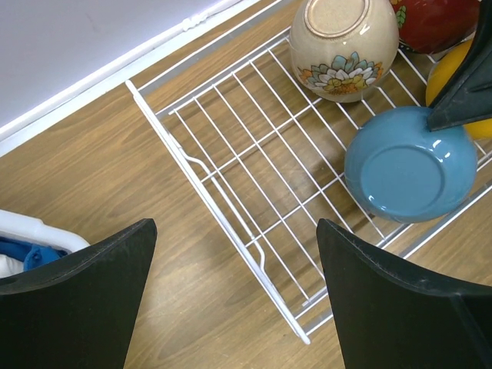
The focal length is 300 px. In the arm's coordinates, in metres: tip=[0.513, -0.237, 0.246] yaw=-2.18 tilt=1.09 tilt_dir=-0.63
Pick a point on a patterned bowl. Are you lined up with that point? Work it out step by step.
Patterned bowl: at (344, 46)
Going straight down, the gripper lands at: (236, 242)
Error right in the picture: about 0.100 m
Error up in the picture: about 0.175 m
Picture right, in the arm's axes = (cos(yaw), sin(yaw)) = (cos(-2.18), sin(-2.18)) = (-0.572, -0.820)
Picture up, in the arm's axes = (-sin(yaw), cos(yaw)) = (0.820, -0.572)
Move = error right * picture right + error up * picture up = 0.100 * (-0.572, -0.820) + 0.175 * (0.820, -0.572) = (0.086, -0.182) m
Target = tip + move = (0.513, -0.237) + (0.086, -0.182) = (0.599, -0.419) m
Length of the move = sqrt(0.086^2 + (-0.182)^2) = 0.201 m
Lined up (within 0.02 m)? 0.201 >= 0.02, so no
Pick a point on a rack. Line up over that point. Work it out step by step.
Rack: at (262, 149)
Going straight down, the gripper lands at: (236, 242)
Error right in the picture: about 0.034 m
Error up in the picture: about 0.116 m
Picture right, in the arm's axes = (cos(yaw), sin(yaw)) = (cos(-2.18), sin(-2.18)) = (-0.572, -0.820)
Picture up, in the arm's axes = (-sin(yaw), cos(yaw)) = (0.820, -0.572)
Move = error right * picture right + error up * picture up = 0.034 * (-0.572, -0.820) + 0.116 * (0.820, -0.572) = (0.076, -0.094) m
Target = tip + move = (0.513, -0.237) + (0.076, -0.094) = (0.589, -0.331) m
Length of the move = sqrt(0.076^2 + (-0.094)^2) = 0.121 m
Lined up before the move (within 0.02 m)? 0.121 >= 0.02, so no
